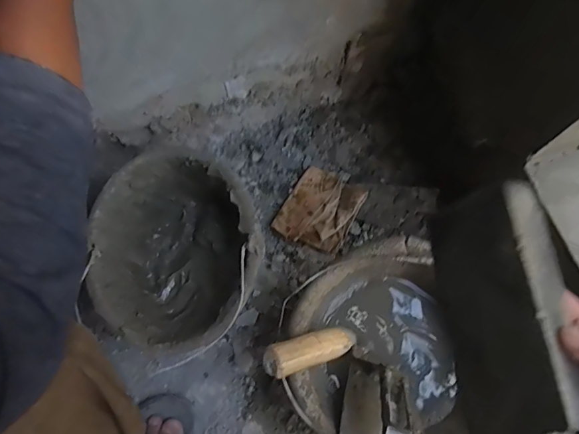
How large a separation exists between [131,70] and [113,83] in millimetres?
29

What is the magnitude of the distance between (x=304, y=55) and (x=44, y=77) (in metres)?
0.379

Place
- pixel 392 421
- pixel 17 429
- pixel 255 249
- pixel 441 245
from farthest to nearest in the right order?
pixel 255 249 > pixel 392 421 > pixel 441 245 > pixel 17 429

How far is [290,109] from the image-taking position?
0.713m

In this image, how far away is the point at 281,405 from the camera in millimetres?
610

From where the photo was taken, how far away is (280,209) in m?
0.664

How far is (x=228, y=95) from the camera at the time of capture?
0.584 m

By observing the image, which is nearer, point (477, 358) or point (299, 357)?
point (477, 358)

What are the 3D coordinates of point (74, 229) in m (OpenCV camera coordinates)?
(-0.145, 0.008, 0.271)

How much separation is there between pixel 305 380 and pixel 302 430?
180mm

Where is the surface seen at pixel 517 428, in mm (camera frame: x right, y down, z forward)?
(138, 129, 259)

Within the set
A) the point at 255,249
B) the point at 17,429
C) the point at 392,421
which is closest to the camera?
the point at 17,429

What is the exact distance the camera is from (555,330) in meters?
0.253

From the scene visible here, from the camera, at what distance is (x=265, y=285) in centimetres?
64.3

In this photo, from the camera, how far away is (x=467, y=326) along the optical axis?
0.300 metres

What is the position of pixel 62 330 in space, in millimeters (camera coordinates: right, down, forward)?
(-149, 74, 265)

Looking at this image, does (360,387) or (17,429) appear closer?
(17,429)

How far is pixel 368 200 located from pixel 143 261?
14.09 inches

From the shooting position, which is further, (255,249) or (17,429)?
(255,249)

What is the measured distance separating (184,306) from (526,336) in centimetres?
43.0

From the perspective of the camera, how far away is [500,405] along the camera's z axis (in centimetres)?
27.2

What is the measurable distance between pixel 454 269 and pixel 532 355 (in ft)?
0.247

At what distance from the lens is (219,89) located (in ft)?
1.842
